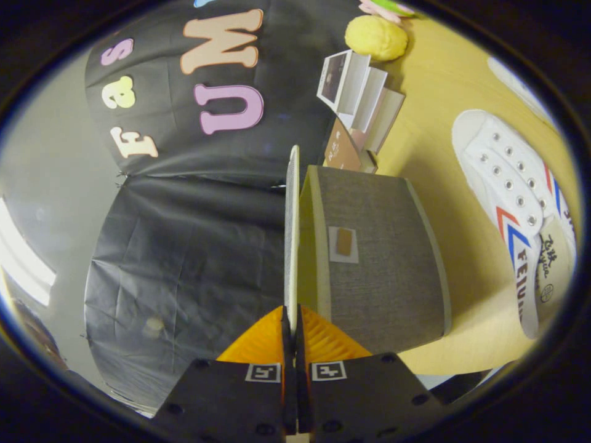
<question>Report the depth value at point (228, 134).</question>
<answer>35.7 in</answer>
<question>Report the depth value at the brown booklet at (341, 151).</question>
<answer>20.4 in</answer>
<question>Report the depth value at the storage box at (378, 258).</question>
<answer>7.6 in</answer>
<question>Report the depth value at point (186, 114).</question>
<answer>30.3 in</answer>
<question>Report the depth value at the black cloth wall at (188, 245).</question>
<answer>35.0 in</answer>
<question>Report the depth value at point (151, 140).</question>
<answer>35.6 in</answer>
